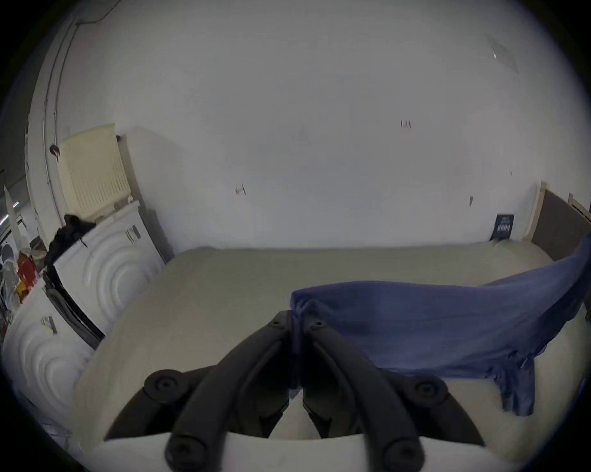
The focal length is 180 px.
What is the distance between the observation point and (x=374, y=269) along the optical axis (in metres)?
0.574

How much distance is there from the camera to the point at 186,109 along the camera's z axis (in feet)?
1.831

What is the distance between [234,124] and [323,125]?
1.086 feet

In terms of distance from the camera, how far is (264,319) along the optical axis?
18.10 inches

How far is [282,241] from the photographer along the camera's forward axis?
0.800 m

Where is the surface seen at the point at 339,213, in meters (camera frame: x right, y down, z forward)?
(0.169, -0.088, 0.686)

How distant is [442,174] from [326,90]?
519 mm

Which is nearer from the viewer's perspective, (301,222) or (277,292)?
(277,292)

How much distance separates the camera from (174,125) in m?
0.601

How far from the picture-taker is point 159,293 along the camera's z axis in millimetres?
597

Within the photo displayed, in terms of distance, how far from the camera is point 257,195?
713mm

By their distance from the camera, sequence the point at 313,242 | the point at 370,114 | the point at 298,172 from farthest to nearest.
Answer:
1. the point at 313,242
2. the point at 298,172
3. the point at 370,114

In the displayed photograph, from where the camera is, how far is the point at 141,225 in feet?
2.441

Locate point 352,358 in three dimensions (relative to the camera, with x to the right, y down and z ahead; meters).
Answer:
(0.023, 0.050, 0.061)

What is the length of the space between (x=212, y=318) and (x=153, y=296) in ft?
1.170

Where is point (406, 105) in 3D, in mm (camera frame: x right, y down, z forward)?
(373, -444, 432)

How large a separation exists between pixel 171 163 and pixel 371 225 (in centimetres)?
95.9

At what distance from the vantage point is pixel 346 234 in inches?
28.48

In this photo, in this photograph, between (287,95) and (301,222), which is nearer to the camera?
(287,95)

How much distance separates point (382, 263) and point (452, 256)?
1.009 feet

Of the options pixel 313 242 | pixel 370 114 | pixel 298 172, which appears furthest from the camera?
pixel 313 242

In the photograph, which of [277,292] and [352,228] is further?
[352,228]

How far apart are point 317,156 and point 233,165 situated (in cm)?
32.9
